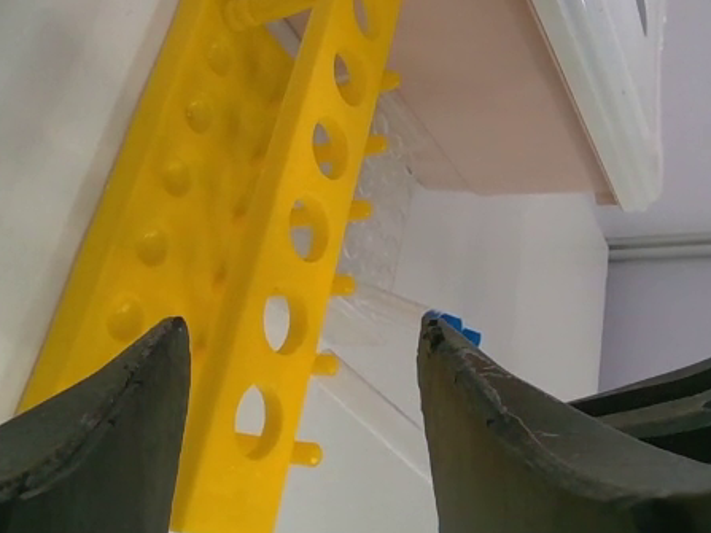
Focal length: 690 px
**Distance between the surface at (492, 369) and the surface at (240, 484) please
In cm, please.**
10.2

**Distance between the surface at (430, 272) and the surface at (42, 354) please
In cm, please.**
31.8

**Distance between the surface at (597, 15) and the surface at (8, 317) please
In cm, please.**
27.4

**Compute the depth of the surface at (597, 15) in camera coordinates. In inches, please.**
12.2

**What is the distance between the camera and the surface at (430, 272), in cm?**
50.1

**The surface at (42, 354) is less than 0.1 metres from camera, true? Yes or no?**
no

